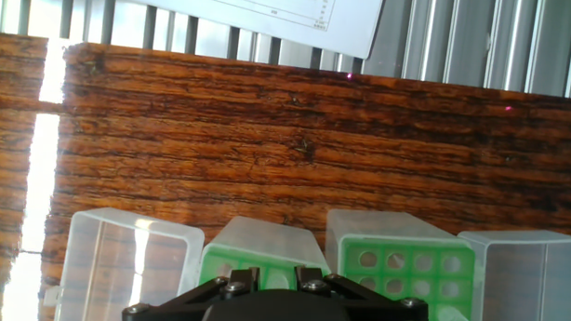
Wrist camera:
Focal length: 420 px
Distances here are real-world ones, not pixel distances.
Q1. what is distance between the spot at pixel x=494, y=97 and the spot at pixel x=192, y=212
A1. 308 millimetres

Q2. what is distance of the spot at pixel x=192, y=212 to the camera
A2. 407 millimetres

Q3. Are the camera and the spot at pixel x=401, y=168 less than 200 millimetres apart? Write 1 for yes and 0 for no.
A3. 0

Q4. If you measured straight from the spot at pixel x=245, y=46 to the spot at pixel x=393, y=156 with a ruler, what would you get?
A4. 176 millimetres

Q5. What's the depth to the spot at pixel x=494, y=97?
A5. 400 millimetres

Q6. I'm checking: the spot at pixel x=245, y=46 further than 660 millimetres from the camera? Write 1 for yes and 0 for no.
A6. 0

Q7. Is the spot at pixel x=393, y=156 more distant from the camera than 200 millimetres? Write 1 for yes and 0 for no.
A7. 1

